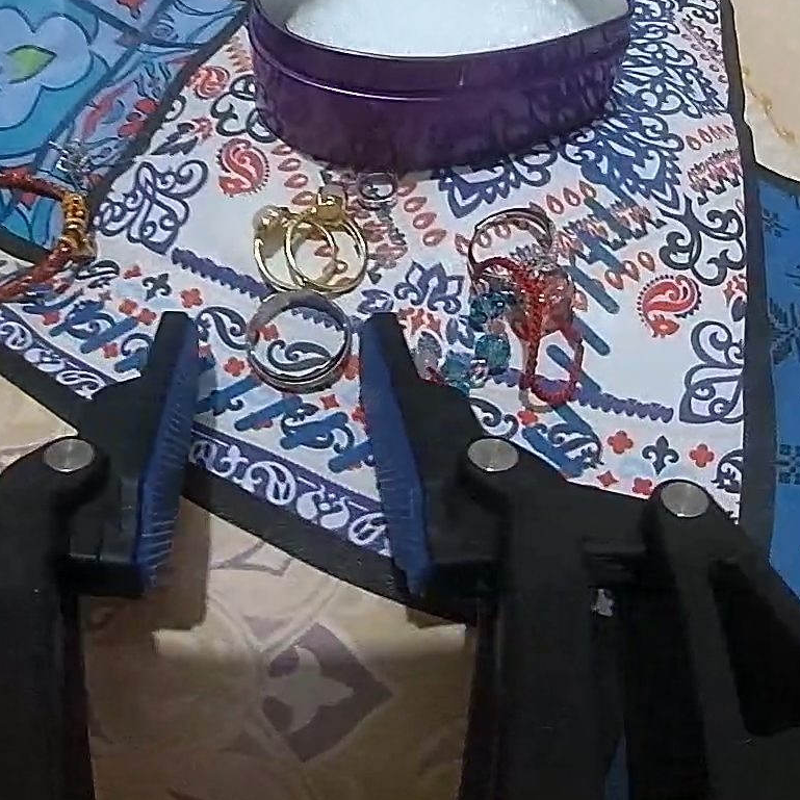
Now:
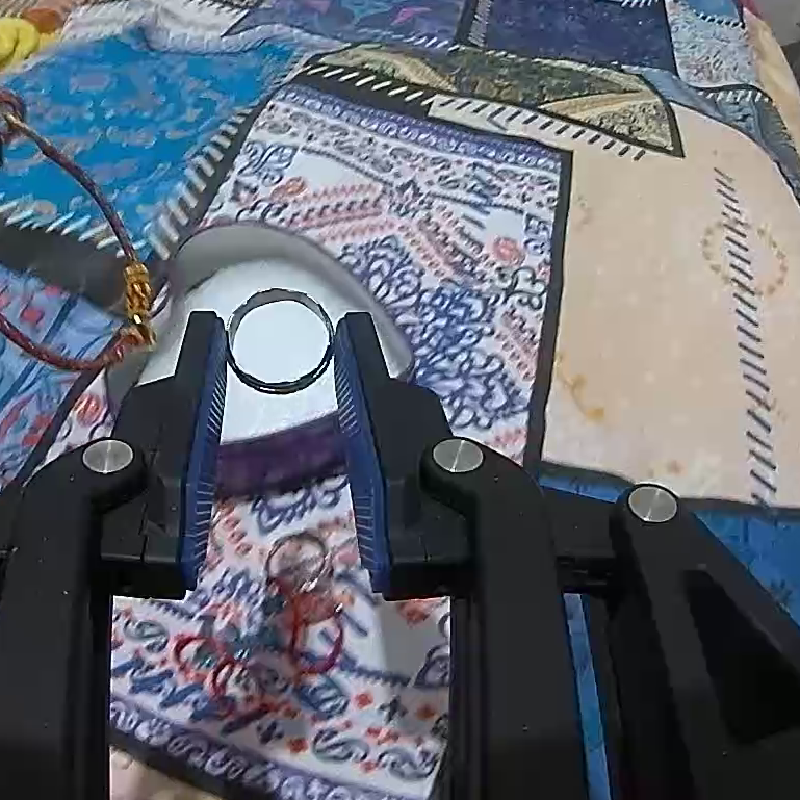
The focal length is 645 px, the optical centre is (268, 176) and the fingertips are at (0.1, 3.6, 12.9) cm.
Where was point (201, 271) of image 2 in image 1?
out of view
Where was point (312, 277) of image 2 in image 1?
out of view
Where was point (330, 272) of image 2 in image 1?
out of view
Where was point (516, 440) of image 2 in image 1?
[728, 137]
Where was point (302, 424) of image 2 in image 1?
[510, 59]
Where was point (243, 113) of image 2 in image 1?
out of view
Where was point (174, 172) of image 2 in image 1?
out of view
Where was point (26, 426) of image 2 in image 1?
[123, 115]
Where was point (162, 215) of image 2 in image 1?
out of view
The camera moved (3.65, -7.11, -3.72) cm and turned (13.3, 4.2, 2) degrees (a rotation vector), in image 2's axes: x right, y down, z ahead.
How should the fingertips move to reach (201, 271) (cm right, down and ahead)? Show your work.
Match in image 1: out of view, so can't triangulate
Estimated depth ≈ 24.3 cm
Right of the camera = (x - centre x) * depth / focal length = (201 - 268) * 24.3 / 645 = -2.5 cm
Down from the camera = (y - centre y) * depth / focal length = (271 - 176) * 24.3 / 645 = 3.6 cm
Offset = (right, down, depth) - fingertips = (-2.5, 3.6, 24.3) - (0.1, 3.6, 12.9) = (-2.6, 0.0, 11.4) cm
Is that point where the fingertips would close? no
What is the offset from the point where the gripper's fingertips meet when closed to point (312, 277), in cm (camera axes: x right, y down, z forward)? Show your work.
Match in image 1: out of view, so can't triangulate
Estimated depth ≈ 23.6 cm
Right of the camera = (x - centre x) * depth / focal length = (312 - 268) * 23.6 / 645 = 1.6 cm
Down from the camera = (y - centre y) * depth / focal length = (277 - 176) * 23.6 / 645 = 3.7 cm
Offset = (right, down, depth) - fingertips = (1.6, 3.7, 23.6) - (0.1, 3.6, 12.9) = (1.5, 0.1, 10.7) cm
Is that point where the fingertips would close? no
